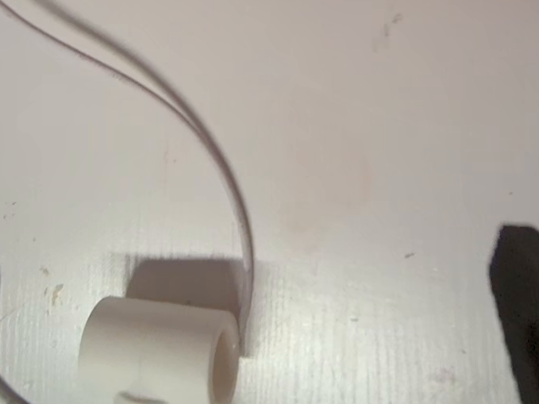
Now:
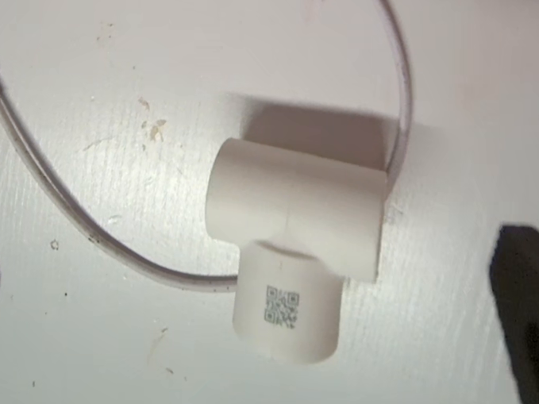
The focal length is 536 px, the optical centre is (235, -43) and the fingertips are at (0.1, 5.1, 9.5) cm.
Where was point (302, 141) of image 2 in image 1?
[169, 290]
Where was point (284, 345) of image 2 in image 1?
out of view
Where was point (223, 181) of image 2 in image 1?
[93, 340]
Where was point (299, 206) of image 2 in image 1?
[150, 356]
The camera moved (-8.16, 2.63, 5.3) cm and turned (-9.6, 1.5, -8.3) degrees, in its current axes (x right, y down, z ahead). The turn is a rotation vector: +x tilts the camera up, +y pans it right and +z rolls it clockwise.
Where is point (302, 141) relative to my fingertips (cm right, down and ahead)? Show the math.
Match in image 1: (169, 290)
Lens distortion: small
With the camera's turn undone = (169, 290) rotated by (9.6, -1.5, 8.3) degrees = (123, 165)
Parallax in x = 123 - 302 = -179 px
Pixels from centre = 123 - 235 = -112 px
Depth = (focal length · move right - pixels from centre · move ahead) / parallax = (536 · (-8.16) - (-112) · 5.3) / (-179) = (-4373.76 - (-593.6)) / (-179) = -3780.16 / (-179) = 21.1 cm
Right of the camera ≈ 2.6 cm
Down from the camera ≈ 6.8 cm
Offset = (right, down, depth) - fingertips = (2.6, 6.8, 21.1) - (0.1, 5.1, 9.5) = (2.5, 1.7, 11.6) cm
Between the fingers? no
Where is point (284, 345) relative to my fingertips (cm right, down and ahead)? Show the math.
Match in image 1: out of view, so can't triangulate
Depth ≈ 18.0 cm
Right of the camera ≈ 1.7 cm
Down from the camera ≈ 12.2 cm
Offset = (right, down, depth) - fingertips = (1.7, 12.2, 18.0) - (0.1, 5.1, 9.5) = (1.6, 7.1, 8.5) cm
Between the fingers? no
